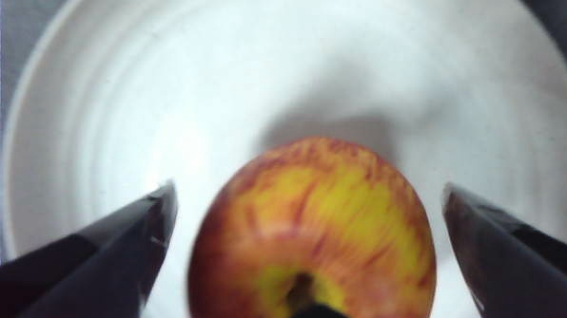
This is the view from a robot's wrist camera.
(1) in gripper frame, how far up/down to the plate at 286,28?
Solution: 4.4 cm up
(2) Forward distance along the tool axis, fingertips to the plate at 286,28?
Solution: 4.4 cm
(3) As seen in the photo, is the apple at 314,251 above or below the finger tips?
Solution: below
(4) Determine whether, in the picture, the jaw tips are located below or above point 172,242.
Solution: above
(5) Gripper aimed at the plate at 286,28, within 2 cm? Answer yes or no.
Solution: no
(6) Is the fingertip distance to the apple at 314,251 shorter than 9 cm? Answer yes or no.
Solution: yes
